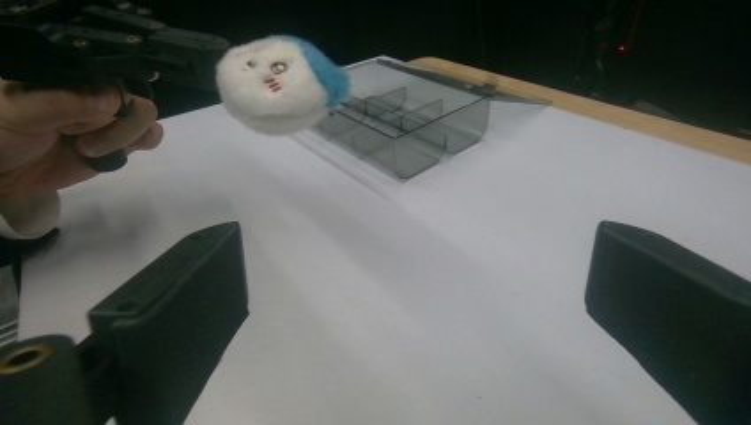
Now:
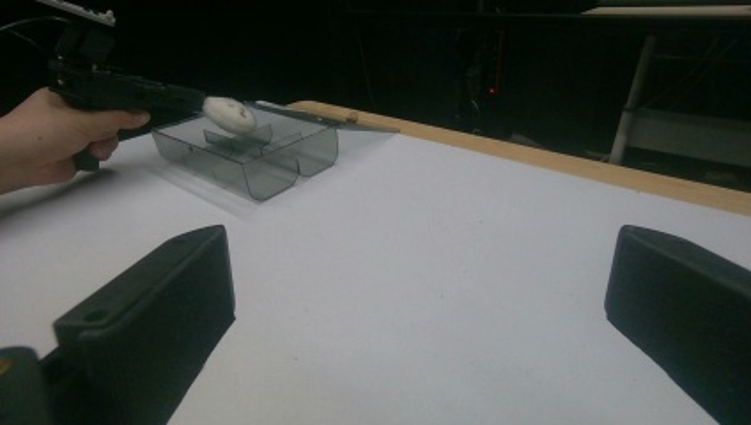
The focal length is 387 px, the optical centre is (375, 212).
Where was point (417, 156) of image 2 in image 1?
[578, 138]
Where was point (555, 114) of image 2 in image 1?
[703, 80]
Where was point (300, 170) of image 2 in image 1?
[446, 147]
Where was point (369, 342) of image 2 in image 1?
[566, 387]
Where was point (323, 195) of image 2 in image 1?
[473, 179]
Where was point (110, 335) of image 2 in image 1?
on the gripper
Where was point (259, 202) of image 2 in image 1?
[403, 181]
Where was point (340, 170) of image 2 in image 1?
[487, 148]
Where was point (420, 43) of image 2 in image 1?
out of view
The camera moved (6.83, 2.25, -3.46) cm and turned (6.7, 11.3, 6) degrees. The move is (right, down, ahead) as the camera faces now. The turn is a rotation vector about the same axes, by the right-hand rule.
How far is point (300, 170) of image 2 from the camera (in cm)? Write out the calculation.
In image 1: (446, 147)
Lens distortion: small
Corrected for the turn = (446, 147) rotated by (-6.7, -11.3, -6) degrees = (364, 191)
Disparity in x = 364 - 300 = 64 px
Pixels from centre = 364 - 375 = -11 px
Depth = (focal length * move right - pixels from centre * move ahead) / disparity = (387 * 6.83 - (-11) * (-3.46)) / 64 = (2643.21 - 38.06) / 64 = 2605.15 / 64 = 40.7 cm
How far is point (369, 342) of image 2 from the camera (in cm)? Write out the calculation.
In image 1: (566, 387)
Lens distortion: small
Corrected for the turn = (566, 387) rotated by (-6.7, -11.3, -6) degrees = (505, 411)
Disparity in x = 505 - 369 = 136 px
Pixels from centre = 505 - 375 = 130 px
Depth = (focal length * move right - pixels from centre * move ahead) / disparity = (387 * 6.83 - 130 * (-3.46)) / 136 = (2643.21 - (-449.8)) / 136 = 3093.01 / 136 = 22.7 cm
